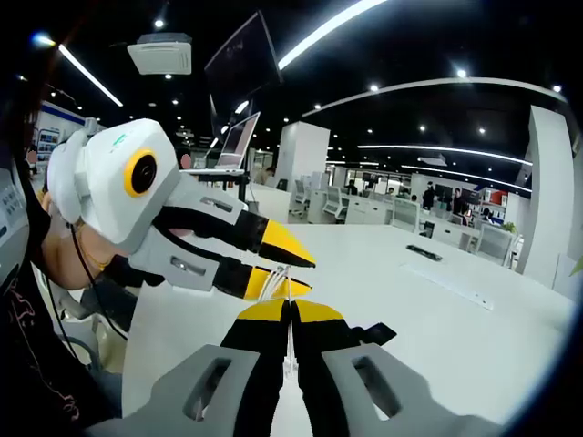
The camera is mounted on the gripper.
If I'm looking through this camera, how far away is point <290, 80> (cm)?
287 cm.
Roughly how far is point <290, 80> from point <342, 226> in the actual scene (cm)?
324 cm.
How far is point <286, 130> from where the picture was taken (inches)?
190 in.
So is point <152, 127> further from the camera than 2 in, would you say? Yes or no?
Yes.
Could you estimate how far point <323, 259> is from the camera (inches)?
18 in.
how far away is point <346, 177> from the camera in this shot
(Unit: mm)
5049 mm.
